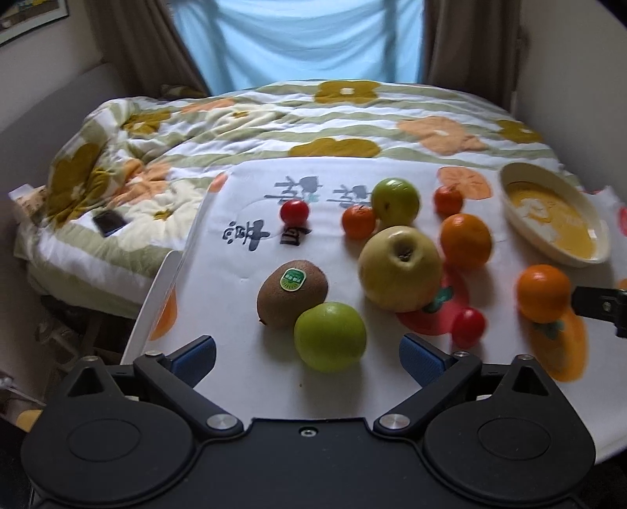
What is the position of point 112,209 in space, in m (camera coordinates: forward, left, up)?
(0.714, 0.584, 0.184)

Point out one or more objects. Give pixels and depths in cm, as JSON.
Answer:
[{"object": "stickered kiwi", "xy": [292, 294], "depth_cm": 22.5}, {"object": "green apple", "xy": [330, 336], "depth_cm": 19.4}, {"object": "flowered quilt", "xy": [314, 118], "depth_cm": 91.5}, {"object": "printed tablecloth", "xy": [235, 313], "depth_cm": 25.9}, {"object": "big yellow apple", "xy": [400, 268], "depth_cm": 20.9}, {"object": "phone", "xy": [110, 222], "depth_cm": 67.1}]

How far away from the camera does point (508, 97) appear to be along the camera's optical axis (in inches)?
41.35

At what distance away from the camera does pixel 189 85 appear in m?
1.320

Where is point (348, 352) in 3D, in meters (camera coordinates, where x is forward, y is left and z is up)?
(0.195, -0.028, -0.056)

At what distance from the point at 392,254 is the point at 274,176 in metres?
0.235

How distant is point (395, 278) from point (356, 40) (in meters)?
1.552

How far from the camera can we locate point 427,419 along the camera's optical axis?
0.207 feet

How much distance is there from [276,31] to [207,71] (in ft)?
1.490

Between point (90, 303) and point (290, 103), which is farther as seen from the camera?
point (290, 103)

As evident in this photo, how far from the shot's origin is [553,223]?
287mm

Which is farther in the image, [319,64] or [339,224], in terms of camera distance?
[319,64]

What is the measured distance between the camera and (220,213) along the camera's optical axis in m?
0.345

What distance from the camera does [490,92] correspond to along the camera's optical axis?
1099 millimetres

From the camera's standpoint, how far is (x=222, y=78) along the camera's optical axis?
1.343 meters

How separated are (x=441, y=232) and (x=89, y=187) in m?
0.969

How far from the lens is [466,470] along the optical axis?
1.62 inches

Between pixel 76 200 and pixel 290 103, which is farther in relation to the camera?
pixel 290 103
